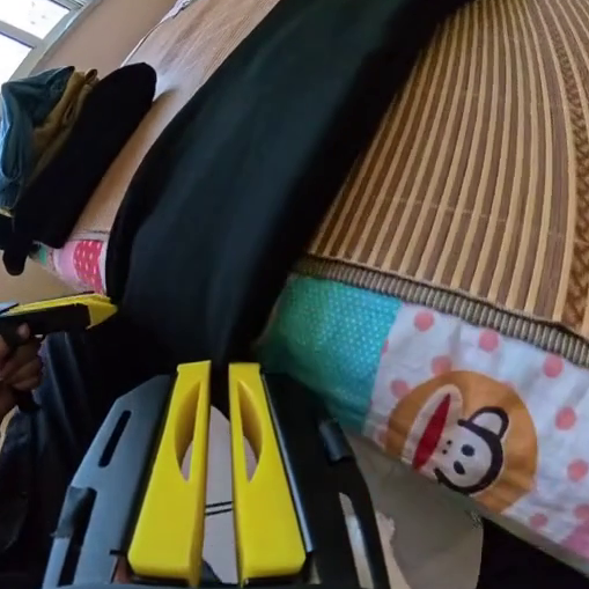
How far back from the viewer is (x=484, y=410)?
124 mm

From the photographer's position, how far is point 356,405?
157 mm

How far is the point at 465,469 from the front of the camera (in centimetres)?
12.5

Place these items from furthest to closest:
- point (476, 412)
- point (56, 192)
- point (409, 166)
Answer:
1. point (56, 192)
2. point (409, 166)
3. point (476, 412)

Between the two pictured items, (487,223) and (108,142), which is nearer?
(487,223)

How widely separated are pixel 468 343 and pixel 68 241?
57.2 cm

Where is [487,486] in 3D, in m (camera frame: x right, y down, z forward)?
(0.093, 0.078, 0.119)

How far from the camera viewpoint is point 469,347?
132 mm

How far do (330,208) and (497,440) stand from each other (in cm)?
14.7

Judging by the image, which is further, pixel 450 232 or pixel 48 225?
pixel 48 225

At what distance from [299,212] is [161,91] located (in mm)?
513

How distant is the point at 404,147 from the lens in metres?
0.189

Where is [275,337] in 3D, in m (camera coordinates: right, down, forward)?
(-0.010, 0.024, 0.184)

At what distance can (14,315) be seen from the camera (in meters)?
0.220

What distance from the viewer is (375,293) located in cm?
16.2

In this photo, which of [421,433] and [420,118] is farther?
[420,118]

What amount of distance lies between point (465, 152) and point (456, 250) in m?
0.065

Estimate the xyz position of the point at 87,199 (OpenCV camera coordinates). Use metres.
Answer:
(-0.349, -0.187, 0.491)

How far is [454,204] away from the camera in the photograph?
16.0 centimetres

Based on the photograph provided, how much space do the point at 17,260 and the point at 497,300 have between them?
2.876 ft

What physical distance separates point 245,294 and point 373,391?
81mm

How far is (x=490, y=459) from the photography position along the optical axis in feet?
0.389

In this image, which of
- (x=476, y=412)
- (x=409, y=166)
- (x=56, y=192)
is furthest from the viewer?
(x=56, y=192)
